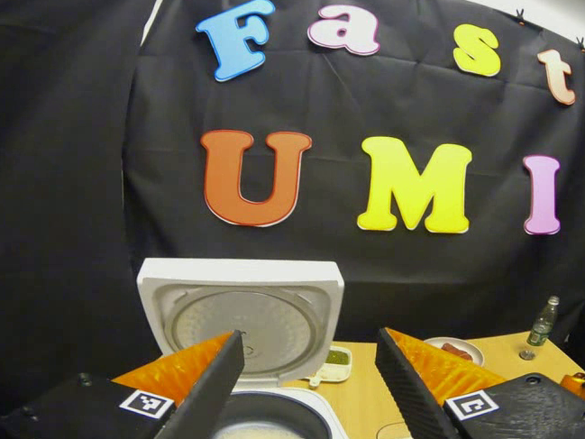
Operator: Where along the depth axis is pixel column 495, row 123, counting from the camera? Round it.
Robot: 64 cm
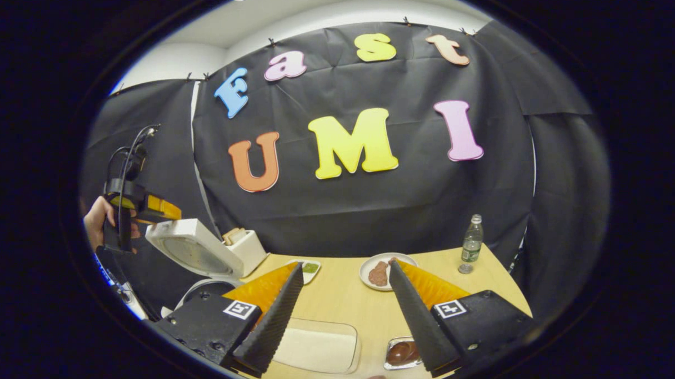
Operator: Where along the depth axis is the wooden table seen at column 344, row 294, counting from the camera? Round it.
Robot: 45 cm
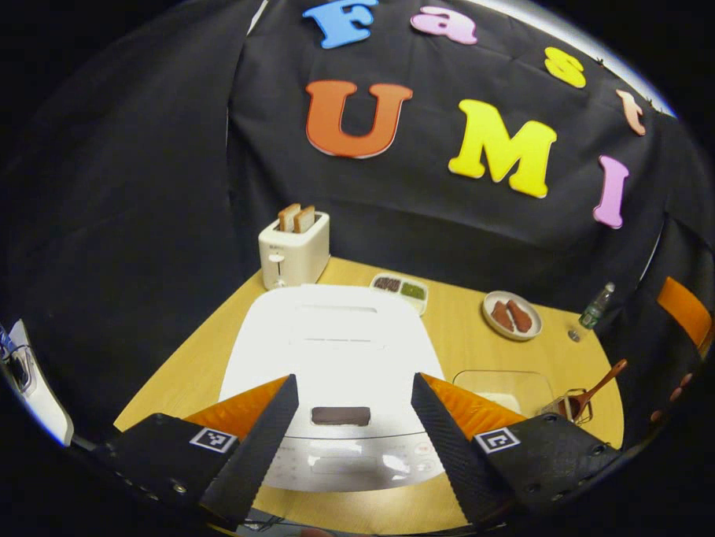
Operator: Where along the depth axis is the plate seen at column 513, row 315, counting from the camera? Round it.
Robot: 55 cm
